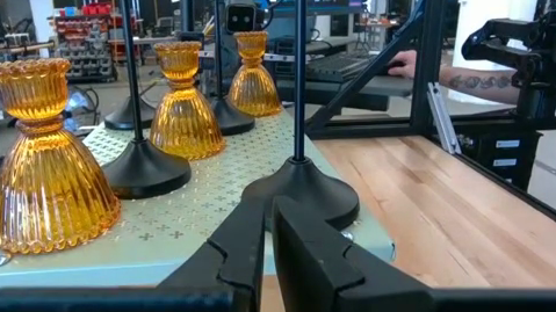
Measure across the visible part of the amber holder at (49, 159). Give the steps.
True span ~ 10.8 cm
Edge pixels: (47, 59), (56, 251)
Span in pixels = sqrt((56 - 47)**2 + (251 - 59)**2) = 192 px
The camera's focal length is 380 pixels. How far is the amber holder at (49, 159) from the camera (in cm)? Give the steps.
Depth = focal length * true span / span in pixels = 380 * 10.8 / 192 = 21.4 cm
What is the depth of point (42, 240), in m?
0.21
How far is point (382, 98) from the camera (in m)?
0.73
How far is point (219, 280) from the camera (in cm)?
6.0
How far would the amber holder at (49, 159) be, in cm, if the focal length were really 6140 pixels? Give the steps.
Depth = focal length * true span / span in pixels = 6140 * 10.8 / 192 = 345.4 cm
